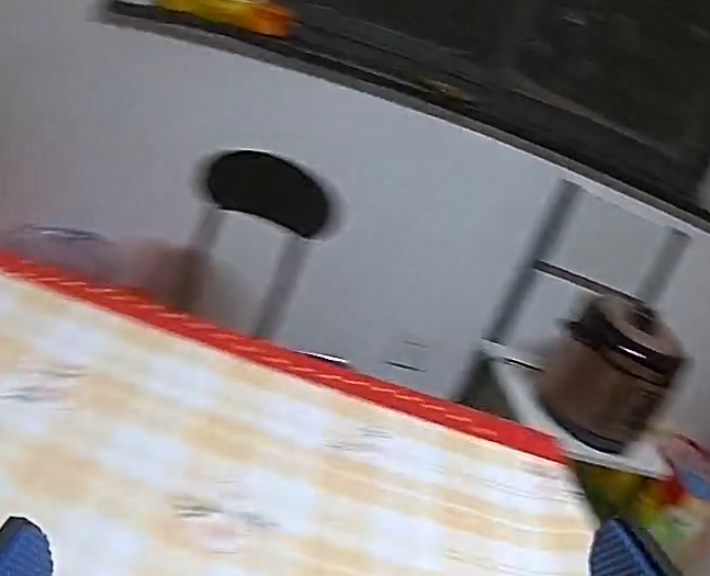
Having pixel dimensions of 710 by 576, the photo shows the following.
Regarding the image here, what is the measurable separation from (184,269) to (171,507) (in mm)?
1074

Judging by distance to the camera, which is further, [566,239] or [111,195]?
[566,239]

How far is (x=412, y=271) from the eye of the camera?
5.022 ft

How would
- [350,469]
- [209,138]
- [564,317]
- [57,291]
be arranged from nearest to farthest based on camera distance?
[350,469], [57,291], [209,138], [564,317]

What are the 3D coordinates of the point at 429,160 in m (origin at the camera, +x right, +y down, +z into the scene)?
(0.159, -0.271, 1.417)

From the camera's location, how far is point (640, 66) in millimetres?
1501

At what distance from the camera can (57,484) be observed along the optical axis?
1.378 feet

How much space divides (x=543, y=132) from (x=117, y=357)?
46.01 inches

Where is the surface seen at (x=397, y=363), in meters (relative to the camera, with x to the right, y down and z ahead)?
(0.105, 0.184, 1.645)

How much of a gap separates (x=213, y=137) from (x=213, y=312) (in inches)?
16.19

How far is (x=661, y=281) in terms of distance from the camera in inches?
62.58

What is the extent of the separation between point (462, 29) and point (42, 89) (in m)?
0.908

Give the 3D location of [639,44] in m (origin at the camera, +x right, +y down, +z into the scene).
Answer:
(0.693, -0.601, 1.472)

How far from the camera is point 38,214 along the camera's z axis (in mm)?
1371

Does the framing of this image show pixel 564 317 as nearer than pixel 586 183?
No

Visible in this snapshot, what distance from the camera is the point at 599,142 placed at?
1545mm

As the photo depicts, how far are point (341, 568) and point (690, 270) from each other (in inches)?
57.22

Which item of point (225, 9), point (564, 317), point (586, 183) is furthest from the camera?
point (564, 317)

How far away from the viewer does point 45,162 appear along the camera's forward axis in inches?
52.22

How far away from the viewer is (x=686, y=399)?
175.7 cm

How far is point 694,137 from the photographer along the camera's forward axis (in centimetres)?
159.1

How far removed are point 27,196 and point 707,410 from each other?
1.890 meters

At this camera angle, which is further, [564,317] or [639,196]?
[564,317]
